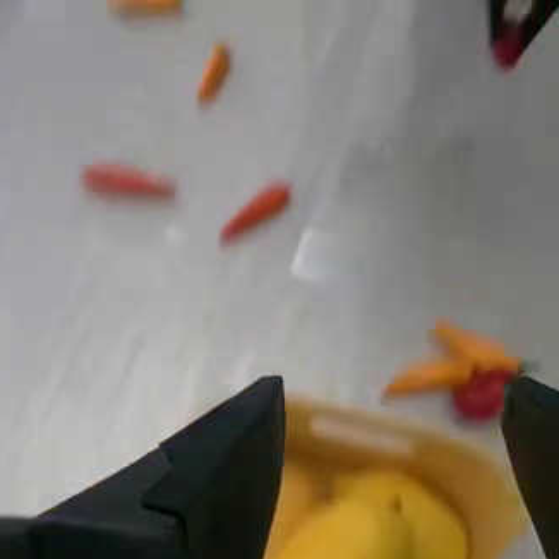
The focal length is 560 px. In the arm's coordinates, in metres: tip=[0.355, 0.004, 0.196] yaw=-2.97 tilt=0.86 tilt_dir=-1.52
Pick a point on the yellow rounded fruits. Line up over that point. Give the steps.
Yellow rounded fruits: pixel (366, 532)
Where the gripper would land: (332, 511)
Offset right in the picture ≈ 0.012 m
Offset up in the picture ≈ -0.008 m
Picture right, in the arm's axes = (cos(yaw), sin(yaw)) = (cos(-2.97), sin(-2.97)) = (-0.985, -0.171)
Picture up, in the arm's axes = (-sin(yaw), cos(yaw)) = (0.171, -0.985)
Move = offset right * picture right + offset up * picture up = 0.012 * (-0.985, -0.171) + (-0.008) * (0.171, -0.985) = (-0.013, 0.006) m
Goal = tip + move = (0.355, 0.004) + (-0.013, 0.006) = (0.342, 0.010) m
Distance to move = sqrt((-0.013)^2 + 0.006^2) = 0.014 m
Lined up already (within 0.02 m)? 0.014 < 0.02, so yes
